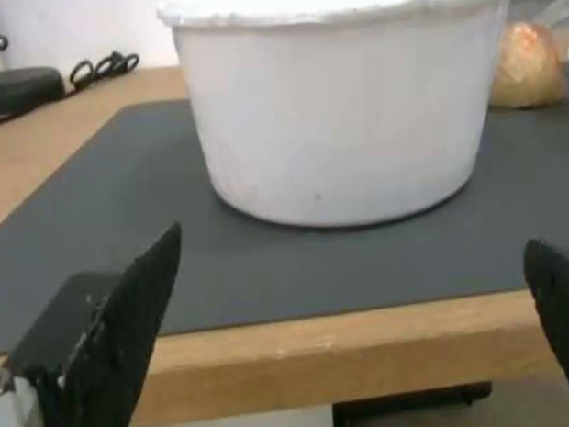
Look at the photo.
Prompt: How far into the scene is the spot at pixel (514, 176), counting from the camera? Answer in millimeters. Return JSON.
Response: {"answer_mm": 310}

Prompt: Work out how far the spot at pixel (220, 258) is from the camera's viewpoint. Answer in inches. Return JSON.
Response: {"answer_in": 10.3}

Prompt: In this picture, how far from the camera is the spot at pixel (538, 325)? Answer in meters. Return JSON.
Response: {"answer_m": 0.204}

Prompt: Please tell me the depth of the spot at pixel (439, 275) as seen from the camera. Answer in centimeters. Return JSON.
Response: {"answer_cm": 23.0}

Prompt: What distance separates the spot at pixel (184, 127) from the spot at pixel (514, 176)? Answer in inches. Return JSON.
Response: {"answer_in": 12.7}

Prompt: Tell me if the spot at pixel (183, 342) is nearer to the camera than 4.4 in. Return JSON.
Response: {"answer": false}

